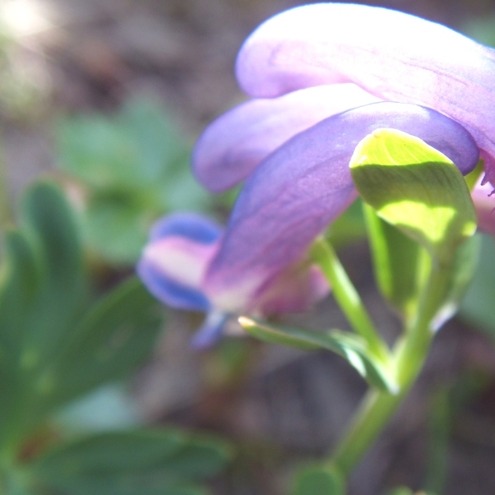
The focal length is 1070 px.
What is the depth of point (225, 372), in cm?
8.9
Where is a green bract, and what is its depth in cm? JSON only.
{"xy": [414, 190], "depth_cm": 5.0}
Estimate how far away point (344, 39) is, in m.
0.050
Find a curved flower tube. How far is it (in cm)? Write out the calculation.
Position in the image: (280, 218)
Edge pixels: (164, 302), (431, 109)
Apparent size = sqrt((431 - 164)^2 + (302 - 109)^2) = 329 px
Actual size: about 1.7 cm
Distance from the camera = focal length * actual size / apparent size = 1070 * 1.7 / 329 = 5.5 cm
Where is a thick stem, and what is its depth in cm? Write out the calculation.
Position in the image: (404, 377)
Edge pixels: (342, 472), (449, 271)
Apparent size = sqrt((449 - 342)^2 + (472 - 271)^2) = 228 px
Actual size: about 1.3 cm
Distance from the camera = focal length * actual size / apparent size = 1070 * 1.3 / 228 = 6.1 cm
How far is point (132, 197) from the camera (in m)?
0.091
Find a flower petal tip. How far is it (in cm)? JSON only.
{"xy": [179, 260], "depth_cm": 6.0}
